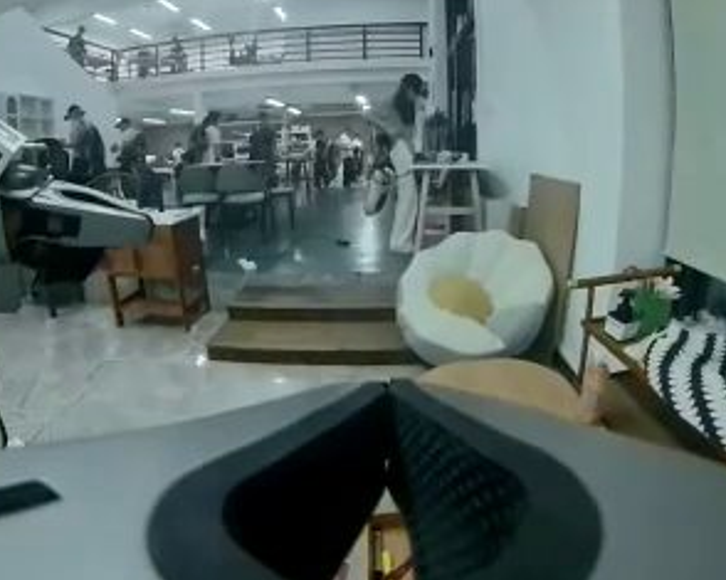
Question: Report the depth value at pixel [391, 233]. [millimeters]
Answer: ~3141mm

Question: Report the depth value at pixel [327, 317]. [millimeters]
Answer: ~2482mm

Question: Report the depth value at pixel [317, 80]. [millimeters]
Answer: ~3549mm

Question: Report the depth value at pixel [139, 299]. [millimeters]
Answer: ~2770mm

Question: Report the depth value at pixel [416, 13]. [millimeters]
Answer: ~3300mm

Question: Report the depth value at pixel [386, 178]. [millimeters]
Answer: ~3026mm

